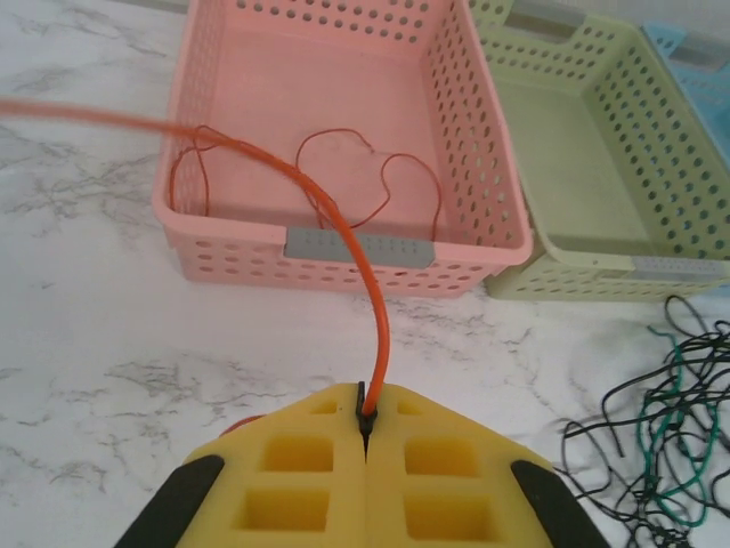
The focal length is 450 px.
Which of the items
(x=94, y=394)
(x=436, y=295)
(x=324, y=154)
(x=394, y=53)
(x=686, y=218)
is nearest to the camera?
(x=94, y=394)

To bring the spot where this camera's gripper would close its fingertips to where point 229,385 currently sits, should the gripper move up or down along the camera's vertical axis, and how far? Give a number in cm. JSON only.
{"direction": "down", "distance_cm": 3.6}

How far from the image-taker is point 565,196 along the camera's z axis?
0.414m

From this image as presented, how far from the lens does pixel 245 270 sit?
263mm

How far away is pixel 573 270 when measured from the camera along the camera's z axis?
0.293 m

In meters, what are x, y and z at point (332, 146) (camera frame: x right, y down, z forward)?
(-0.025, -0.103, 0.364)

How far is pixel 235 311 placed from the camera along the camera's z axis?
28.2cm

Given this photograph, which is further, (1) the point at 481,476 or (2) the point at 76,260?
(2) the point at 76,260

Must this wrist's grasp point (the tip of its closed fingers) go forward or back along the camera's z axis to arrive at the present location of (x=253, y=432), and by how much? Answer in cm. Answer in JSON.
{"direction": "back", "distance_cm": 2.3}

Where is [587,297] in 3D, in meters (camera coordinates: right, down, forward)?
(0.179, 0.019, 0.351)

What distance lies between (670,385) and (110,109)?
0.479 meters

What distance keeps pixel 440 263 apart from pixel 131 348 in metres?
0.184

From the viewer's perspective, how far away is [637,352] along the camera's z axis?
354mm

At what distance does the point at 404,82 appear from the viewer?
0.425m

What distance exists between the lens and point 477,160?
0.327 m

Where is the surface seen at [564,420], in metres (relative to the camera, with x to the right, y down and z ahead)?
(0.140, 0.102, 0.307)

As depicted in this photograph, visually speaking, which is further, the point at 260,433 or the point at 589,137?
the point at 589,137

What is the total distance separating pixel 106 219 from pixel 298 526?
11.20 inches

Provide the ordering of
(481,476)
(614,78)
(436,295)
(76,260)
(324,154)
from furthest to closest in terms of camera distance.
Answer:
1. (614,78)
2. (324,154)
3. (436,295)
4. (76,260)
5. (481,476)

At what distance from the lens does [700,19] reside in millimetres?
498

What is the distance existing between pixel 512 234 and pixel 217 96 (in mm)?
254

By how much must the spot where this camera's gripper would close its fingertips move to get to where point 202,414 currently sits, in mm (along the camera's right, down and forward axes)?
(-91, 50, 153)

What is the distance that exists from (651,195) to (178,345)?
1.423 ft

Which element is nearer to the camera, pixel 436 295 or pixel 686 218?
pixel 436 295

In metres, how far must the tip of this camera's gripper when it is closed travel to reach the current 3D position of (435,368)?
0.213

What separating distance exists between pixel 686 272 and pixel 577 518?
0.302m

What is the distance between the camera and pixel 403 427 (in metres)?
0.073
